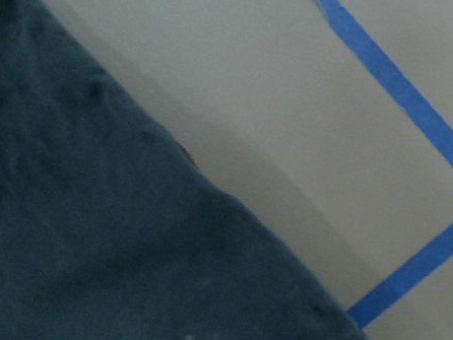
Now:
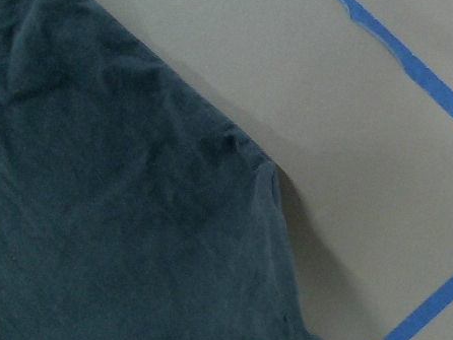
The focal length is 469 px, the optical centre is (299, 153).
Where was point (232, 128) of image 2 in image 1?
[100, 73]
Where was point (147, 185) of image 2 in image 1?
out of view
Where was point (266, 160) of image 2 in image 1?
[141, 121]
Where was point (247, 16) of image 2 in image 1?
out of view
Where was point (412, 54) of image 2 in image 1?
[340, 3]
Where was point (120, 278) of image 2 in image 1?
out of view
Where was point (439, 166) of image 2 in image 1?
[362, 148]
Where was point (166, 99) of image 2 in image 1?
[21, 32]
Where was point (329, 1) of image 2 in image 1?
out of view
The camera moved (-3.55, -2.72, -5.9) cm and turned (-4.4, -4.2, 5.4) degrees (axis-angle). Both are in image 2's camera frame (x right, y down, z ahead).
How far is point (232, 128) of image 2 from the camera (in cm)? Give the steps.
Same point in image 1: (100, 73)
Lens distortion: small
Without the rotation = (100, 73) rotated by (4.4, 4.2, -5.4) degrees = (129, 56)
Parallax in x = 129 - 232 = -103 px
Pixels from centre = 129 - 299 = -170 px
Depth = (focal length * move right - pixels from centre * move ahead) / parallax = (469 * (-3.55) - (-170) * (-5.9)) / (-103) = (-1664.95 - 1003) / (-103) = -2667.95 / (-103) = 25.9 cm
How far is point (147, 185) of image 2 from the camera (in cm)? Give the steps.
Same point in image 1: out of view, so can't triangulate
Estimated depth ≈ 27.8 cm
